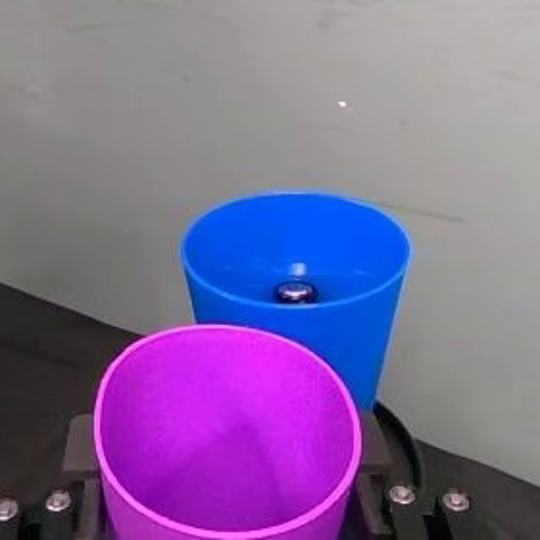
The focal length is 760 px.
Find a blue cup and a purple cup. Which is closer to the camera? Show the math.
Blue cup: at (304, 266), depth ≈ 25.1 cm
Purple cup: at (227, 435), depth ≈ 16.4 cm
Comparison: 16.4 < 25.1
Closer to the camera: purple cup
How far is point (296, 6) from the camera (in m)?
0.639
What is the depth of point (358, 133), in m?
0.661
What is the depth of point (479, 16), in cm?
56.2
